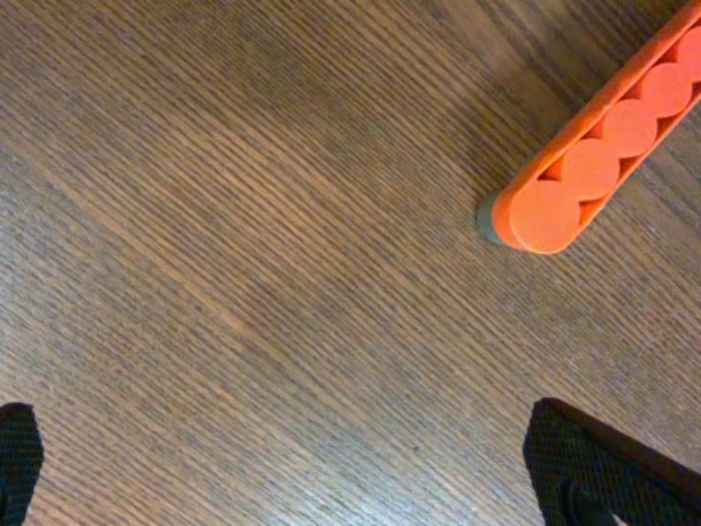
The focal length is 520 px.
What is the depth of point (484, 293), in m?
0.149
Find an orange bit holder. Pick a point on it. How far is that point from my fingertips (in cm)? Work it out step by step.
Where the fingertips would meet: at (281, 429), depth ≈ 9.5 cm
Orange bit holder: at (533, 216), depth ≈ 12.6 cm
Ahead = object depth - fingertip depth = 12.6 - 9.5 = 3.1 cm
Right of the fingertips ≈ 6.1 cm
Down from the fingertips ≈ -4.1 cm
Distance = √(ahead² + right² + down²) = √(3.1² + 6.1² + (-4.1)²) = 8.0 cm
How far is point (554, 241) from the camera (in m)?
0.126
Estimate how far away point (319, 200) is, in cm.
14.3
